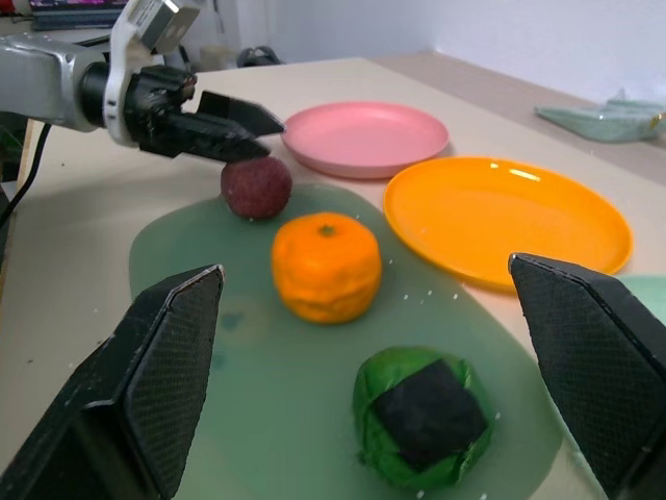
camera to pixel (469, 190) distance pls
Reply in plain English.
Maybe 40.1 cm.
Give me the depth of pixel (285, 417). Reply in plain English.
The camera is 21.4 cm from pixel (285, 417).
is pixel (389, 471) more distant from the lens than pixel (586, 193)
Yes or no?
no
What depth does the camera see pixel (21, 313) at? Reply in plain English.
About 27.5 cm from the camera.
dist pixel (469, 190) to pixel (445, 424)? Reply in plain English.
About 28.3 cm apart.
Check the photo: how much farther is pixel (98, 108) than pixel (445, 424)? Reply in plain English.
It's 13.6 cm deeper.
